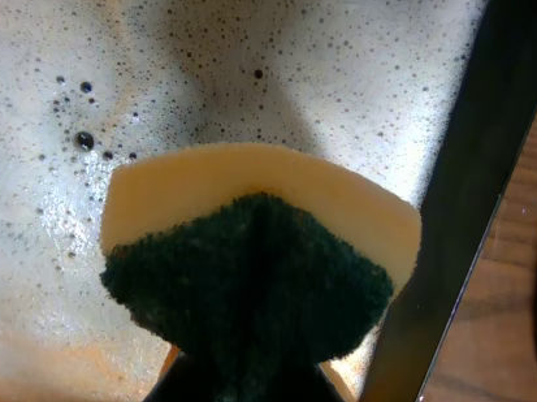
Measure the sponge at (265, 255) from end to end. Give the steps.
True size: about 4.5 cm
Edges: (177, 154), (349, 351)
Size in pixels = sqrt((349 - 177)^2 + (351 - 154)^2) = 262 px
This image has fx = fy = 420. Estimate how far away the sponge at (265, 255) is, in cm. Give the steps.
Depth = focal length * true size / size in pixels = 420 * 4.5 / 262 = 7.2 cm
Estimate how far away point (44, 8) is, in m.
0.13
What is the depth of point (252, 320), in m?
0.07
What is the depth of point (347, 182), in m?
0.08
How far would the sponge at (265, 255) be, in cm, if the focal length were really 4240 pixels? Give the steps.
Depth = focal length * true size / size in pixels = 4240 * 4.5 / 262 = 72.8 cm
